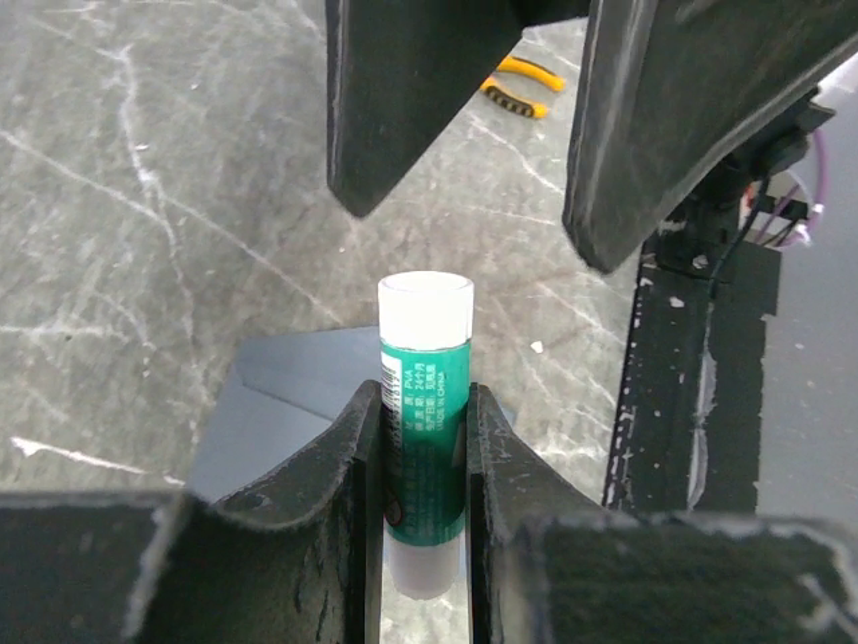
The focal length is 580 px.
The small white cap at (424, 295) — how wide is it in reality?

18 millimeters

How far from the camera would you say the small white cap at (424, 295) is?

112 millimeters

